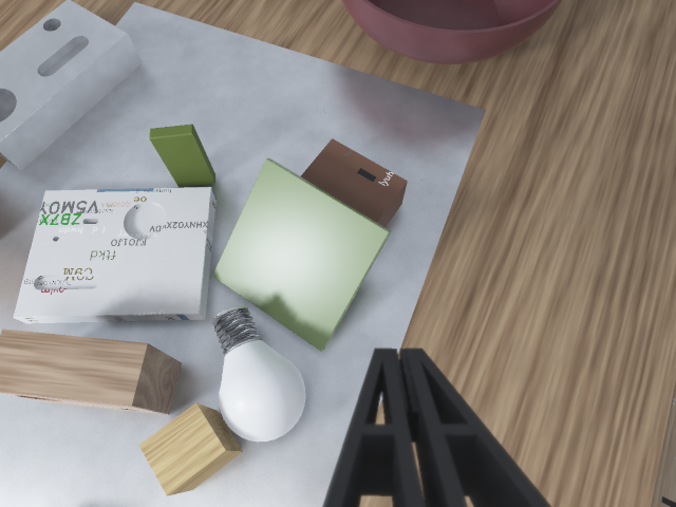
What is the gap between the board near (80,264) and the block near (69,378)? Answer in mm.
20
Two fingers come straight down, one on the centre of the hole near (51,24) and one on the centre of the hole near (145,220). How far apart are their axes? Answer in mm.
207
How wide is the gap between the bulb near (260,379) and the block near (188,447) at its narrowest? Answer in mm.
5
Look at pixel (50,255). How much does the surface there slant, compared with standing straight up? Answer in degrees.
90
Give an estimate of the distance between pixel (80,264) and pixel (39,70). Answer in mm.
179
